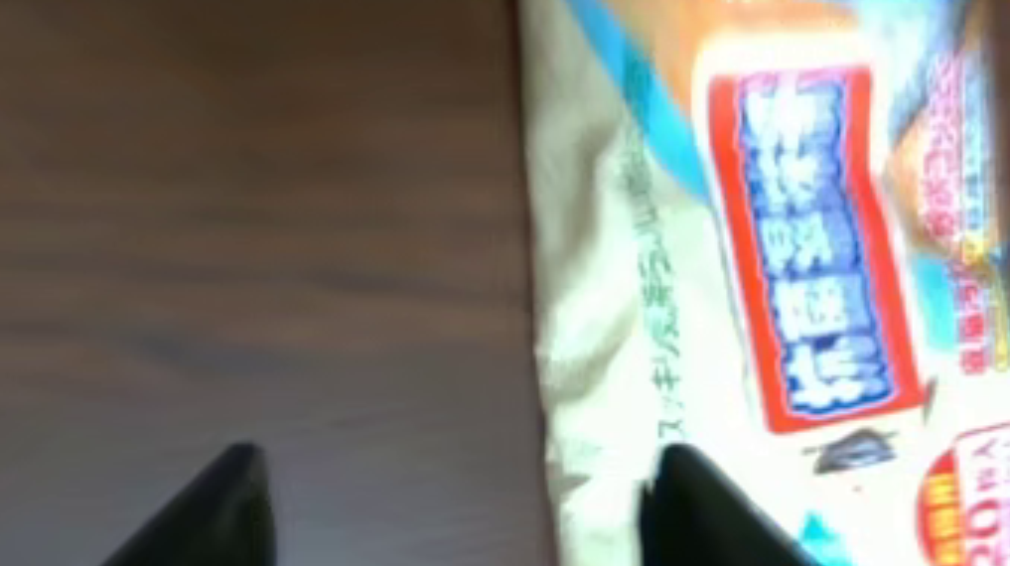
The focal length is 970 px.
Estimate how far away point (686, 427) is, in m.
0.210
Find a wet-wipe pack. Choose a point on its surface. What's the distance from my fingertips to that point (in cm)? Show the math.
Where the fingertips would meet: at (438, 501), depth ≈ 9.5 cm
Wet-wipe pack: at (782, 323), depth ≈ 21.2 cm
Ahead = object depth − fingertip depth = 21.2 − 9.5 = 11.7 cm
Right of the fingertips ≈ 7.4 cm
Down from the fingertips ≈ 0.2 cm
Distance = √(ahead² + right² + down²) = √(11.7² + 7.4² + 0.2²) = 13.8 cm
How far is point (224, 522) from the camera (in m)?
0.081
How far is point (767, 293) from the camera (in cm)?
21.2
